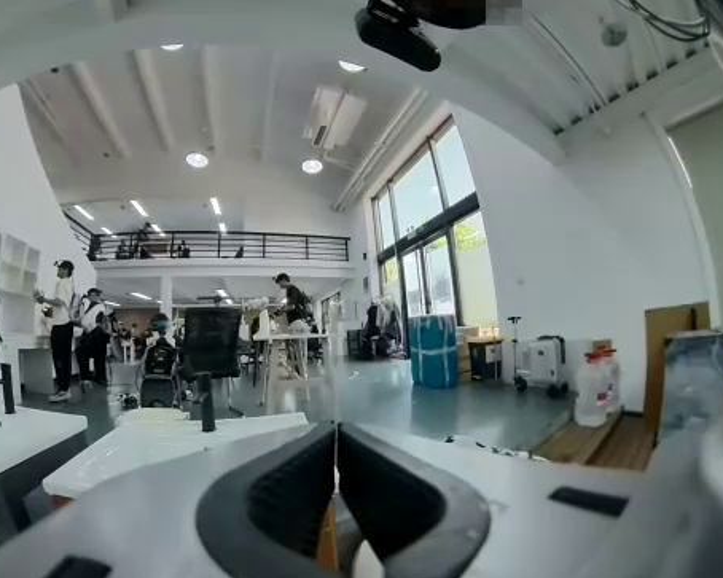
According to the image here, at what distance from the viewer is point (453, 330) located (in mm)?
2886

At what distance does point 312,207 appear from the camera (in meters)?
7.048

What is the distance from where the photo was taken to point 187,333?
157.4 centimetres

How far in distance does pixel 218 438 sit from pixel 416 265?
5154 mm

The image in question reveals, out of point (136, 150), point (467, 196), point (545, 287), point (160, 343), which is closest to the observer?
point (160, 343)

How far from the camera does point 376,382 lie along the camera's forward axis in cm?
320.8

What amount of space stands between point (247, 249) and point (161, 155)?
384.5cm

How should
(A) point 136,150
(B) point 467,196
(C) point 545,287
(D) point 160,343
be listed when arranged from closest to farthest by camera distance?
(D) point 160,343 < (C) point 545,287 < (B) point 467,196 < (A) point 136,150

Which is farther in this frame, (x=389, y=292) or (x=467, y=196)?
(x=389, y=292)

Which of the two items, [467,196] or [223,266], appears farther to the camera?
[223,266]

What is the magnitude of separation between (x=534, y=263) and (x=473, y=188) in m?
1.775

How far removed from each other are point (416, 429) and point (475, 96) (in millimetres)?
2582

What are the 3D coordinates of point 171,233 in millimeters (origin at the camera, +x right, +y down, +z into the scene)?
(-5252, -1647, 5484)

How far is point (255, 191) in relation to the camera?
6284 millimetres

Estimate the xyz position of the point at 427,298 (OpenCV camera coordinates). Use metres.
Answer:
(1.381, 0.192, 4.986)

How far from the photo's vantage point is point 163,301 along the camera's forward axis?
5.220 meters

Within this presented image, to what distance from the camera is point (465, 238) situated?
4101 mm

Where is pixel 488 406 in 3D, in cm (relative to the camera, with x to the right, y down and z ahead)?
(118.1, 105.9, 196.0)

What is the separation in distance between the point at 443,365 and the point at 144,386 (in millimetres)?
3172

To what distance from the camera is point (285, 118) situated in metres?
4.965

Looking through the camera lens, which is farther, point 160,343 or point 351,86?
point 351,86

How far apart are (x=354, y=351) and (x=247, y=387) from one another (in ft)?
12.787

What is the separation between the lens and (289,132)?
5400 millimetres
